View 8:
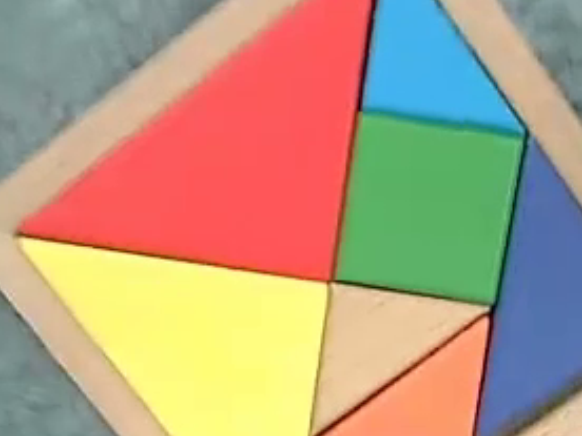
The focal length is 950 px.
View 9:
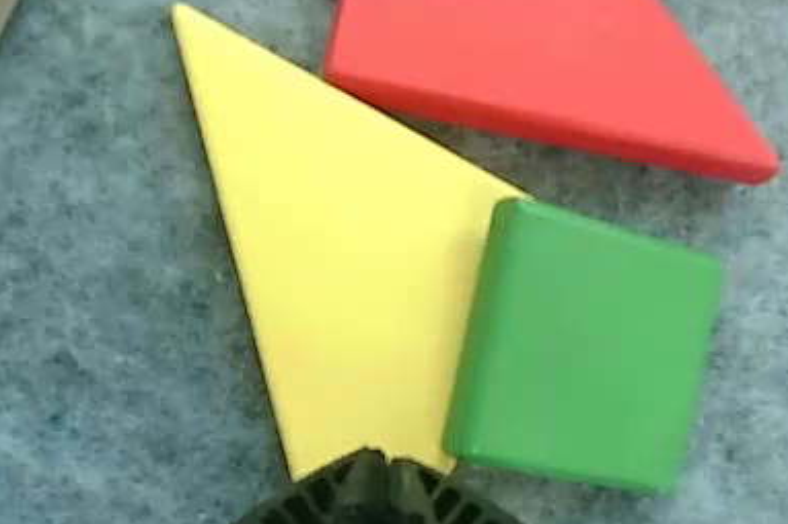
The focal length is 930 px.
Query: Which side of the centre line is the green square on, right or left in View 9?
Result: right
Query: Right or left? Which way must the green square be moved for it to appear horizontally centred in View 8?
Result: left
